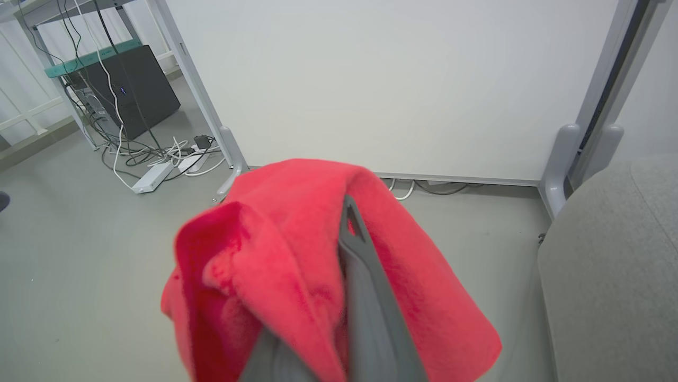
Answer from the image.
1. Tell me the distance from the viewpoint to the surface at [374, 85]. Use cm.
About 61.6 cm
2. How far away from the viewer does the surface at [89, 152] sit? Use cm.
About 157.5 cm
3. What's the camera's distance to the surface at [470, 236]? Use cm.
About 64.6 cm
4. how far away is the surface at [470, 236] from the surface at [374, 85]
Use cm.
About 44.4 cm
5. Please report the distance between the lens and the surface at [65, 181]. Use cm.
About 132.2 cm
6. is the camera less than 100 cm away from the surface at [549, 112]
Yes
